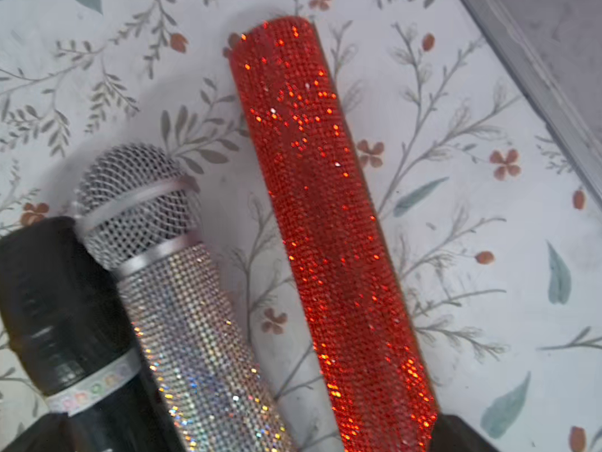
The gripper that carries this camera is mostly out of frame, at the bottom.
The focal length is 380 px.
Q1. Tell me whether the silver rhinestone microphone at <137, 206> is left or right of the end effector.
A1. Left, no doubt.

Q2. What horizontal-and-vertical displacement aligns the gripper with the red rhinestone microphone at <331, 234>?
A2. Just 3.0 centimetres to the right and 1.9 centimetres up.

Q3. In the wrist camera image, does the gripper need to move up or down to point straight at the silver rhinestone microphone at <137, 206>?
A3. Direction: up.

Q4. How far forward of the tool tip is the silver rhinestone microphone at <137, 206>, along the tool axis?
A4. Looks like 6.5 centimetres.

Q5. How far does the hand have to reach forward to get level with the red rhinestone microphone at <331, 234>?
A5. Something like 6.7 centimetres.

